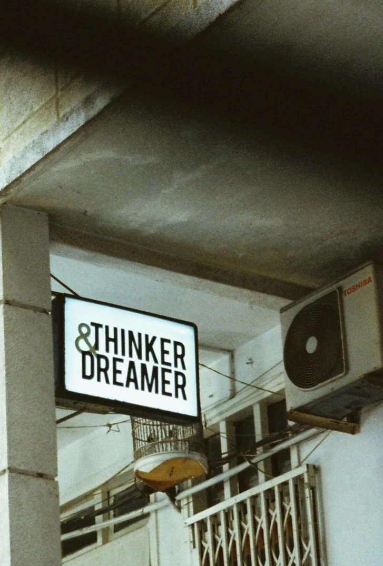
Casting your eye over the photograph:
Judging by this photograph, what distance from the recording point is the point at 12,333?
629 centimetres

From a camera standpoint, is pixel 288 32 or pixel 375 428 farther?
pixel 375 428

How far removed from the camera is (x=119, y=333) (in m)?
6.74

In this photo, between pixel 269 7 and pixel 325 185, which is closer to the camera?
pixel 269 7

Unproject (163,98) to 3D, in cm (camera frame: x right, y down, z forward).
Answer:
(-11, -72, 586)

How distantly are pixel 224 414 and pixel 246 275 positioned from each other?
4.25 feet

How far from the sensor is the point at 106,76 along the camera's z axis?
19.4ft

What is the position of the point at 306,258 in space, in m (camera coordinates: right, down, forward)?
(0.56, -0.12, 7.29)

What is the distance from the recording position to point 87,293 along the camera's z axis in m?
7.89

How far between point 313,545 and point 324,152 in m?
2.17

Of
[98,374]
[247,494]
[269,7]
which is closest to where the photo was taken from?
[269,7]

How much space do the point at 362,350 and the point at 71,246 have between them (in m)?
1.42

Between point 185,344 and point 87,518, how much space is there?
107 inches

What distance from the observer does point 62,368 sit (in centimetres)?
645

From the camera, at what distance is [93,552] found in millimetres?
9163

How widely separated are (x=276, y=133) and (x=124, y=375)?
1.31 meters

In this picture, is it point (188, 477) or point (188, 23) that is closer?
point (188, 23)

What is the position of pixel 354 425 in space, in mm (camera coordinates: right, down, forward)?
(809, 707, 7355)

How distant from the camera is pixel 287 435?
7878mm

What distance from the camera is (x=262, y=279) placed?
7413mm

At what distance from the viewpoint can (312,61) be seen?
5757mm

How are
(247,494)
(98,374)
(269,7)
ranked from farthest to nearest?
(247,494), (98,374), (269,7)

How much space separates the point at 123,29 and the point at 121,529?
3994 mm
